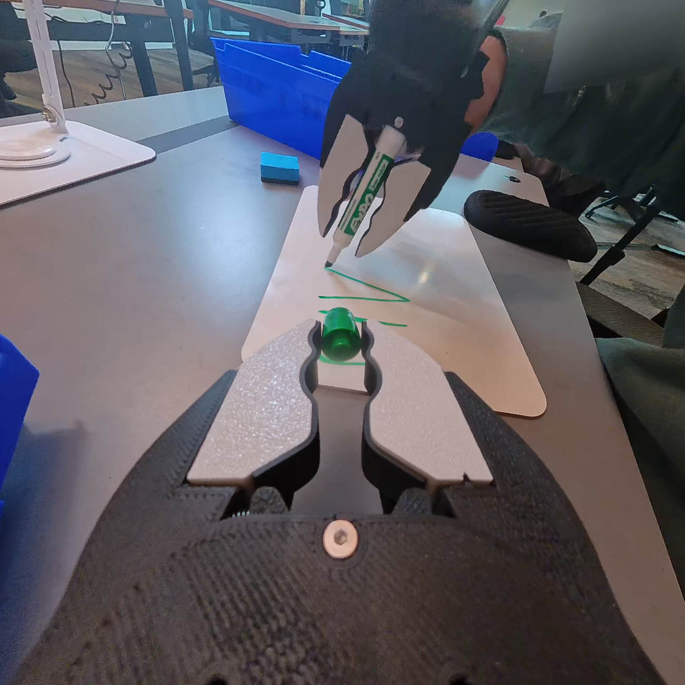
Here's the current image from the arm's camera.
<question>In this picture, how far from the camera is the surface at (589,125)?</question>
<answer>0.227 m</answer>
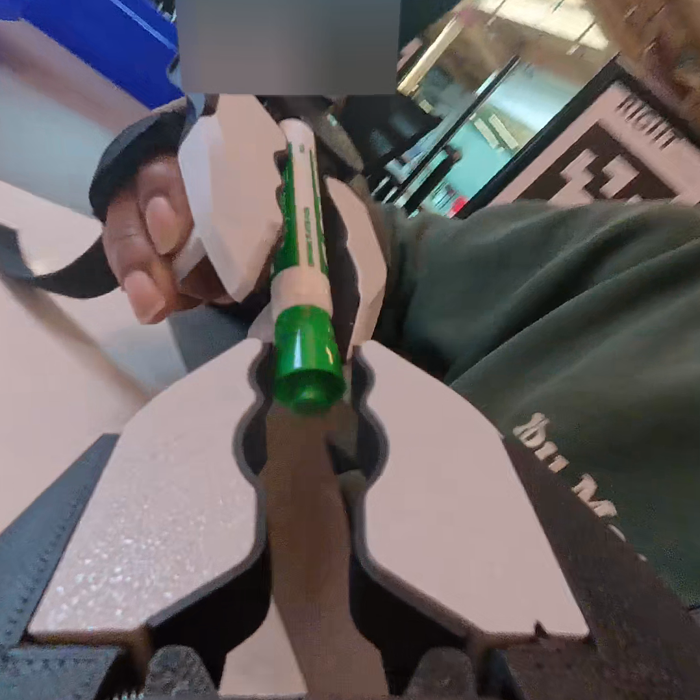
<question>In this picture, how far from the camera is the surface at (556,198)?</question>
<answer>0.799 m</answer>
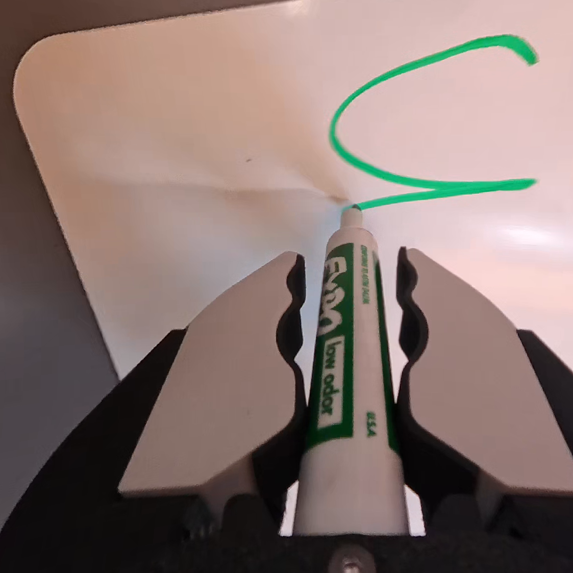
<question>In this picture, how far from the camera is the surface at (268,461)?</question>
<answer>0.070 m</answer>
